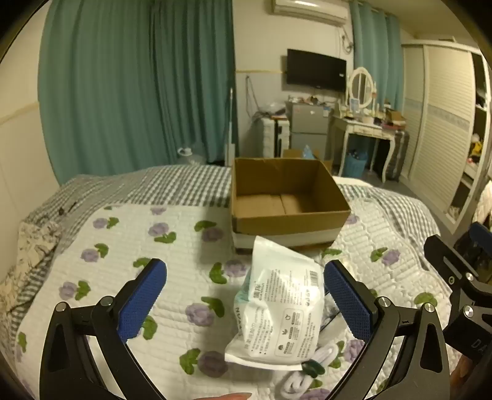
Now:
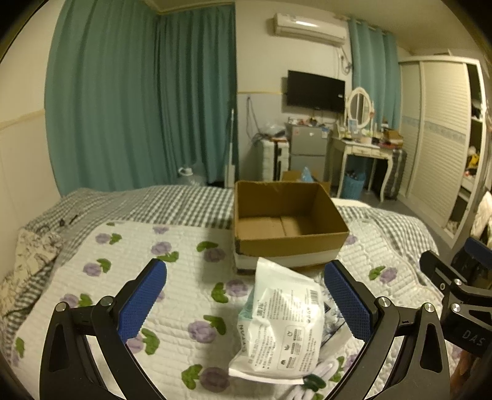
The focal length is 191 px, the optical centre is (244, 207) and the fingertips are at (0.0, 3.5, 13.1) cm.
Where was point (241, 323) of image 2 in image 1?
[237, 306]
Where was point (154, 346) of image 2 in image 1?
[152, 331]
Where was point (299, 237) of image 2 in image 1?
[299, 215]
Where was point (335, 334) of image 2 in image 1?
[335, 318]
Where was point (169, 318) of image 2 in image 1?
[167, 302]
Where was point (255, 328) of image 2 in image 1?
[251, 311]
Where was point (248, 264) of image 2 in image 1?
[246, 243]
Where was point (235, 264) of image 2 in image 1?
[233, 244]
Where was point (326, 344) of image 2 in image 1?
[325, 328]
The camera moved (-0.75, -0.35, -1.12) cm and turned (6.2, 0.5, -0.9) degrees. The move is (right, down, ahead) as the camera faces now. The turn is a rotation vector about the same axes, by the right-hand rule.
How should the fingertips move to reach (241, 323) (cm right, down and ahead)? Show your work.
Same point in image 1: (237, 306)
Lens distortion: too large to triangulate
Estimated depth ≈ 18.9 cm
Right of the camera ≈ -0.4 cm
Down from the camera ≈ 13.4 cm
Offset = (right, down, depth) − fingertips = (-0.4, 13.4, 18.9) − (0.0, 3.5, 13.1) = (-0.4, 9.9, 5.8) cm
Would closing now pinch that exact spot? no
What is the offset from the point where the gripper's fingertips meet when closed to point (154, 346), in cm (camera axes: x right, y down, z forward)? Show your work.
Same point in image 1: (152, 331)
Lens distortion: too large to triangulate
Estimated depth ≈ 20.9 cm
Right of the camera ≈ -13.9 cm
Down from the camera ≈ 21.5 cm
Offset = (right, down, depth) − fingertips = (-13.9, 21.5, 20.9) − (0.0, 3.5, 13.1) = (-13.9, 18.0, 7.8) cm
Would closing now pinch that exact spot? no
